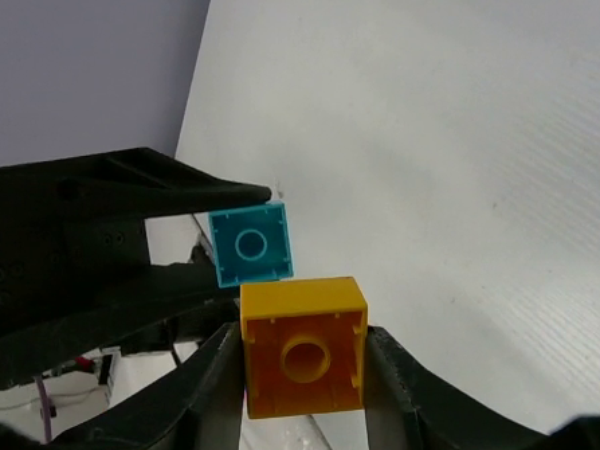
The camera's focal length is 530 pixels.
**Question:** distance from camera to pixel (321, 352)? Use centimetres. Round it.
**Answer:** 13 cm

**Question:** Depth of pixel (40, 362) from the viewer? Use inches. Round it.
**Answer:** 8 in

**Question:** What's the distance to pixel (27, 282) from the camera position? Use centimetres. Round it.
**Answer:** 21 cm

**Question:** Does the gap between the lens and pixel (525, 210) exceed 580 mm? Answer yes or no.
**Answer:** no

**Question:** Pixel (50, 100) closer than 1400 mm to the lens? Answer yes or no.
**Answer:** yes

